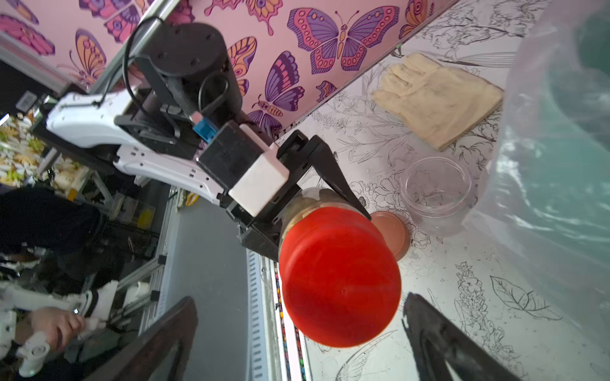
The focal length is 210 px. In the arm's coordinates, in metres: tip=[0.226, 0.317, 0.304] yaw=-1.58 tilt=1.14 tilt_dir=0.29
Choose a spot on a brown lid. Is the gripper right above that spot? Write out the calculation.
Brown lid: pixel (391, 234)
Where the gripper would land: (306, 310)
Offset right in the image ≈ 0.003 m
Offset up in the image ≈ 0.129 m
Image right, in the arm's axes = (cos(yaw), sin(yaw)) = (cos(-1.58), sin(-1.58)) = (-0.009, -1.000)
Image up, in the arm's axes = (-sin(yaw), cos(yaw)) = (1.000, -0.009)
Move = offset right · image right + offset up · image up = 0.003 · (-0.009, -1.000) + 0.129 · (1.000, -0.009) = (0.129, -0.004) m
Target = tip + move = (0.226, 0.317) + (0.129, -0.004) = (0.355, 0.313) m
Distance to move = √(0.129² + (-0.004)²) = 0.129 m
Lined up (within 0.02 m)? 0.129 ≥ 0.02, so no
